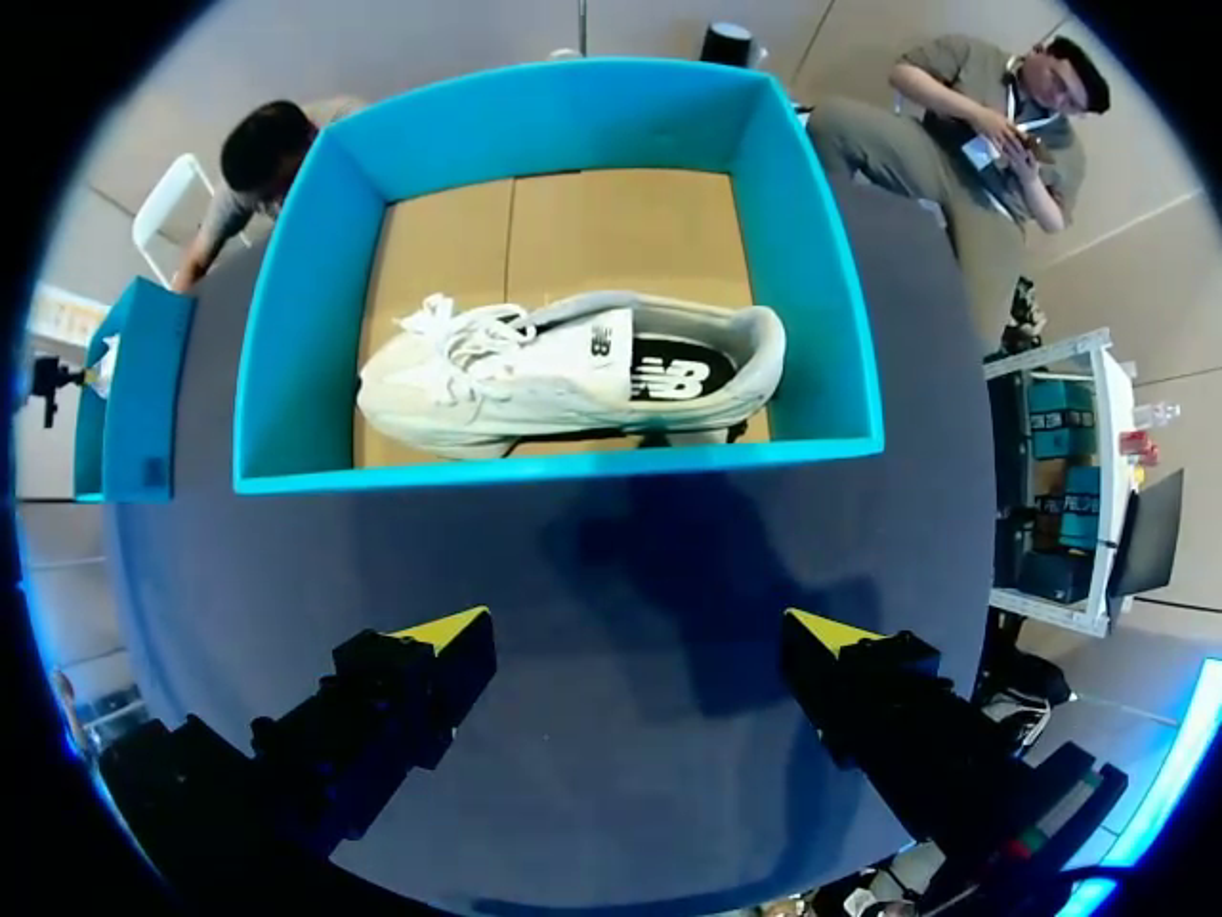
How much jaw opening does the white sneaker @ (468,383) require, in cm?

7.7 cm wide.

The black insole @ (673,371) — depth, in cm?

Roughly 26.3 cm from the viewpoint.

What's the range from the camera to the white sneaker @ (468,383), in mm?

It's roughly 209 mm from the lens.

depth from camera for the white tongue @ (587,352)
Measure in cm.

Estimated at 20.5 cm.

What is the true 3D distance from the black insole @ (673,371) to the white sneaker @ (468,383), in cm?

13.1 cm or so.

